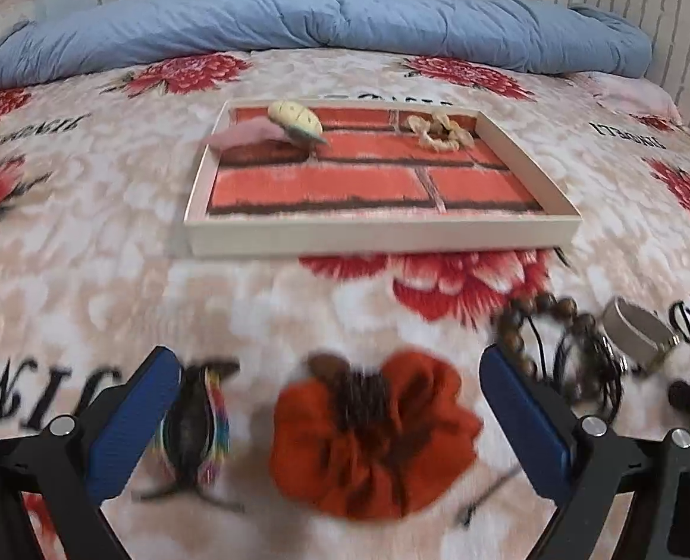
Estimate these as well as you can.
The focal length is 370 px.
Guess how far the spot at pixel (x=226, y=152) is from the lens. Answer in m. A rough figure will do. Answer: ~0.36 meters
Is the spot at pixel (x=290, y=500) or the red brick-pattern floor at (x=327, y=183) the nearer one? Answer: the spot at pixel (x=290, y=500)
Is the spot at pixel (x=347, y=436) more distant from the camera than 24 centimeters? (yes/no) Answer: no
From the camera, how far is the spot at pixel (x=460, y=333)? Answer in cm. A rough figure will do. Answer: ~23 centimeters
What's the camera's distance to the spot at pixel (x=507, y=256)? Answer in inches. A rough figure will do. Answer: ~11 inches
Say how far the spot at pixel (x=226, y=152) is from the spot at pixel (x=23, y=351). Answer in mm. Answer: ~277 millimeters
